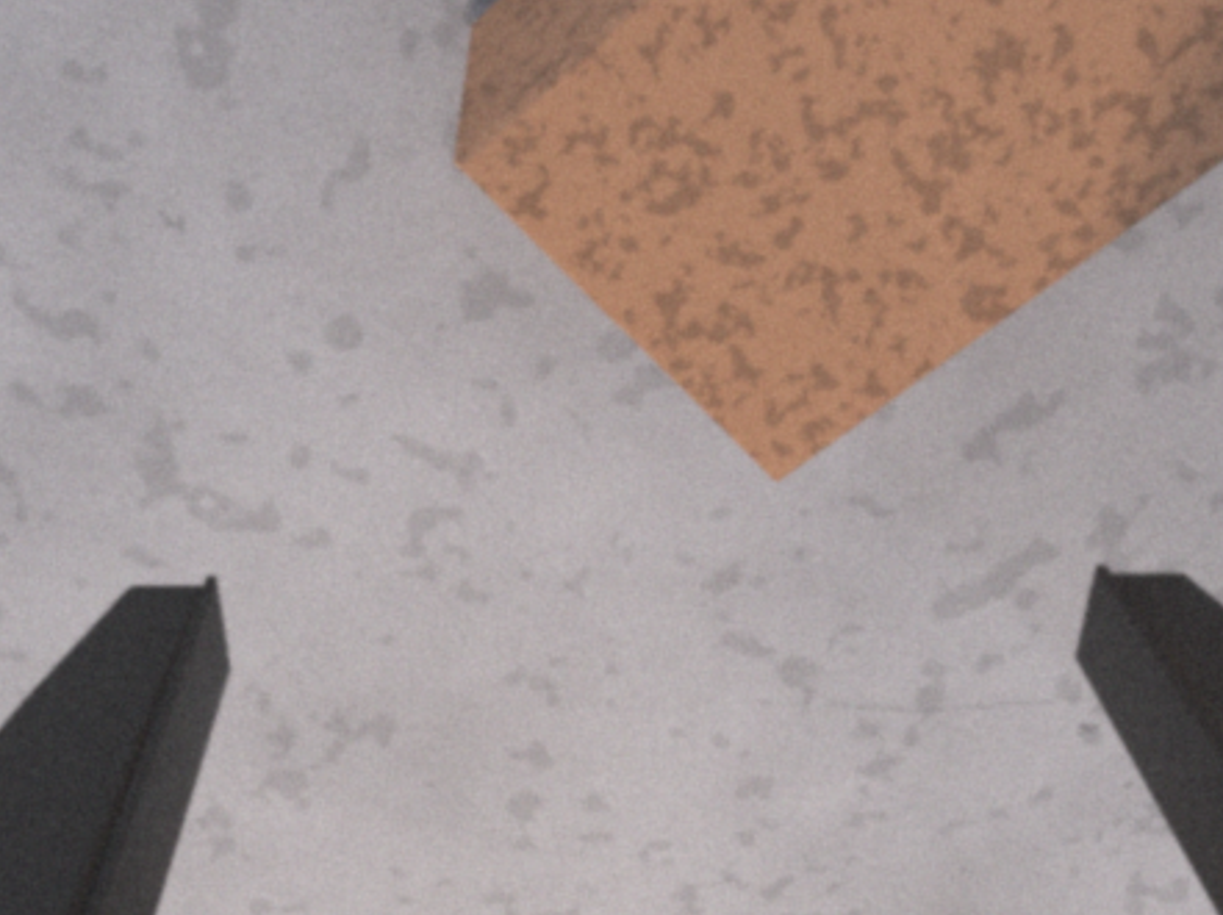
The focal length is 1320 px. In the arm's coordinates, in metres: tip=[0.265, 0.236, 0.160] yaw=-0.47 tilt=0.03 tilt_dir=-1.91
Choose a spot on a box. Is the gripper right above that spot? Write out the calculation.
Box: at (947, 29)
Going straight down, the gripper lands at: (613, 287)
Offset right in the image: about 0.024 m
Offset up in the image: about 0.046 m
Image right, in the arm's axes = (cos(yaw), sin(yaw)) = (cos(-0.47), sin(-0.47)) = (0.892, -0.453)
Image up, in the arm's axes = (-sin(yaw), cos(yaw)) = (0.453, 0.892)
Move = offset right * image right + offset up * image up = 0.024 * (0.892, -0.453) + 0.046 * (0.453, 0.892) = (0.042, 0.030) m
Goal = tip + move = (0.265, 0.236) + (0.042, 0.030) = (0.307, 0.266) m
Distance to move = sqrt(0.042^2 + 0.030^2) = 0.052 m
Lined up (within 0.02 m)? 0.052 >= 0.02, so no
